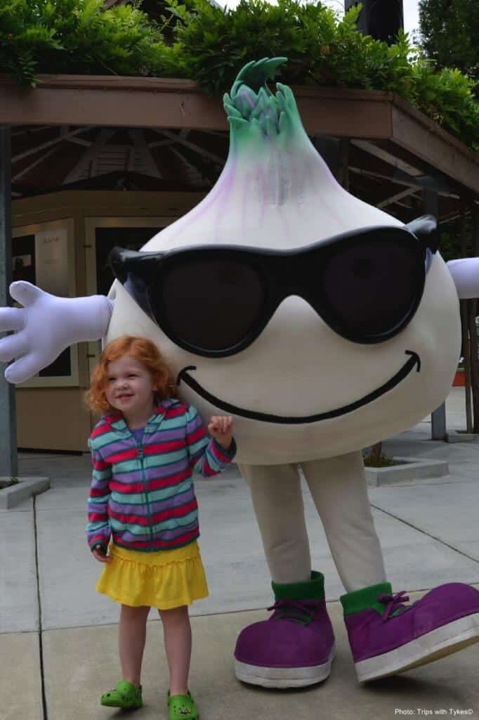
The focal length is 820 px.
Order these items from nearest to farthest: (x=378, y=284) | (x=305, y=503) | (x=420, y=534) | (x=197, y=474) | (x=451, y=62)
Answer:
(x=378, y=284), (x=420, y=534), (x=305, y=503), (x=197, y=474), (x=451, y=62)

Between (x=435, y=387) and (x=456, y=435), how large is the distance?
6.59m

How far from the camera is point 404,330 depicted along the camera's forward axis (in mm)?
2350

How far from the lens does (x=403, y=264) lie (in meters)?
2.30

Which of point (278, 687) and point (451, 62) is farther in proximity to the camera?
point (451, 62)

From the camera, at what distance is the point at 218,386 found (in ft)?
7.67

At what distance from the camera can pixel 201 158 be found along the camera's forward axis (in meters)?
8.04

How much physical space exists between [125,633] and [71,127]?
17.6 feet

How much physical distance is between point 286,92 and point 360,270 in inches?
25.8

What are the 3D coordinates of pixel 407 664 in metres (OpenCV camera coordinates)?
(0.49, 0.89, 2.40)

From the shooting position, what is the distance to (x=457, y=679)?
2639 mm

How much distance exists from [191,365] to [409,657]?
106 cm

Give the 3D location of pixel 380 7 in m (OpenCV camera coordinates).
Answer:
(1.10, -2.75, 6.43)

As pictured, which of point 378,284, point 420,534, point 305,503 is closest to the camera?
point 378,284

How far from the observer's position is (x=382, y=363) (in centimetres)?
235

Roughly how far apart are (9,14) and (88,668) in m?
3.94

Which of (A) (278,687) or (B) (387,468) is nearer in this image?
(A) (278,687)

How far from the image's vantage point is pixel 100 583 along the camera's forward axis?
2465 mm

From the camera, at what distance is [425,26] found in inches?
872

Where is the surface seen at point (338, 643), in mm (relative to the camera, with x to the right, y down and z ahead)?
(362, 1033, 3004)

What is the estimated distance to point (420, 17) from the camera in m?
22.4

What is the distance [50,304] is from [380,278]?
958 millimetres
